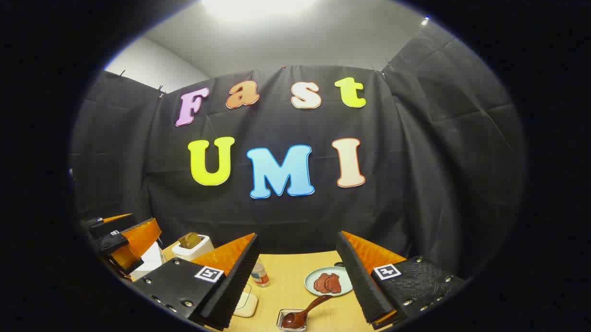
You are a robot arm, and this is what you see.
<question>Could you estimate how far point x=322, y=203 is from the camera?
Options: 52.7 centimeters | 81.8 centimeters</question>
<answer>81.8 centimeters</answer>
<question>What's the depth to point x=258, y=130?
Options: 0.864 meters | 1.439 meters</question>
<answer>0.864 meters</answer>
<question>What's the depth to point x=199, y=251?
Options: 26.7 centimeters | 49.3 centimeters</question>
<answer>49.3 centimeters</answer>
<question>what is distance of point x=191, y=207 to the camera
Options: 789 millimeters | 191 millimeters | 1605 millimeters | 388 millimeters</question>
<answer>789 millimeters</answer>
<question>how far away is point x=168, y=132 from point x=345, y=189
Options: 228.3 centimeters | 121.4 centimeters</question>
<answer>121.4 centimeters</answer>
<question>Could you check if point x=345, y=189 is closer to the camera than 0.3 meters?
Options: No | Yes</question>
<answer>No</answer>
